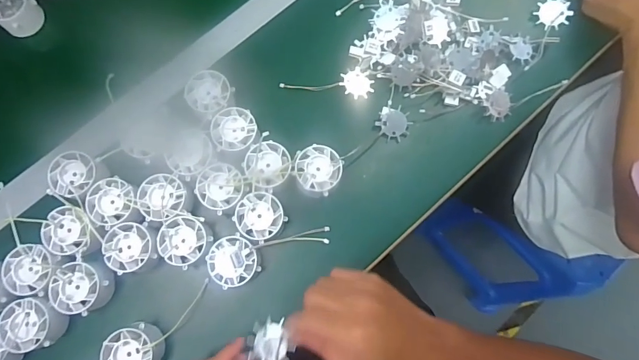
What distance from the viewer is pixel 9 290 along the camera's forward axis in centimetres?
37.1

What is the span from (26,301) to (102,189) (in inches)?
5.02

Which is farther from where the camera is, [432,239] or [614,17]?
[432,239]

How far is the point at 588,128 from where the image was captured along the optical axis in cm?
57.1

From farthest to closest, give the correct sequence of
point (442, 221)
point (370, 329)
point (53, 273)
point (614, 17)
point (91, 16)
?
1. point (442, 221)
2. point (91, 16)
3. point (614, 17)
4. point (53, 273)
5. point (370, 329)

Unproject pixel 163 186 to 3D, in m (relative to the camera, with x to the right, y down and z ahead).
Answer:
(-0.166, 0.007, 0.407)

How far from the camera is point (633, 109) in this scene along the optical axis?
0.437m

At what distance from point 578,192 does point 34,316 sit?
0.685m

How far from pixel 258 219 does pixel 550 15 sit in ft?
1.404

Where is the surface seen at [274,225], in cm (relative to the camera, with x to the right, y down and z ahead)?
(-4.7, 4.7, 40.5)

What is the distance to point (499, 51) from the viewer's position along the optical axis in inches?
18.93

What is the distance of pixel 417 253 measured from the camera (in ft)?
3.339

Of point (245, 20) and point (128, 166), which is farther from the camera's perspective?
point (245, 20)

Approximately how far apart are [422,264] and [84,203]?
829 mm

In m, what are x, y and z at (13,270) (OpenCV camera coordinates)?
(-0.304, 0.090, 0.375)

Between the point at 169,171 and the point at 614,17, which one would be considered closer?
the point at 169,171

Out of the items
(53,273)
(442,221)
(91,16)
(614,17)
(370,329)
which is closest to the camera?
(370,329)

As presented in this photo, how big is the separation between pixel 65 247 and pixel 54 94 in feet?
0.969

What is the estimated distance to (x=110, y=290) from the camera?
402mm

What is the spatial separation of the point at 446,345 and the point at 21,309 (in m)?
0.400

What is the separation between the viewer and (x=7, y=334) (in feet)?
1.194

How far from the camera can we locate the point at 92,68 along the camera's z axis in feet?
1.886

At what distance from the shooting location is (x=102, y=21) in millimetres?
565
